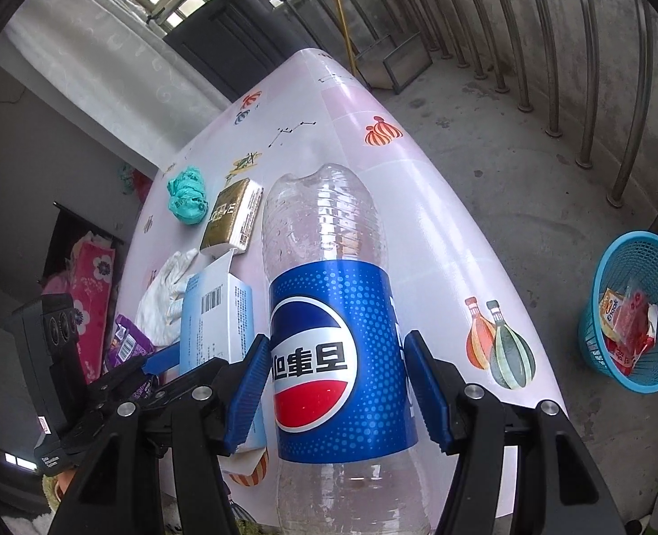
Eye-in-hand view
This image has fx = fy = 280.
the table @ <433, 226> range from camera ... 0.161 m
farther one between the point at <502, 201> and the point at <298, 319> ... the point at <502, 201>
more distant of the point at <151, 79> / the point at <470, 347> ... the point at <151, 79>
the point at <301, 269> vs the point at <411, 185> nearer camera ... the point at <301, 269>
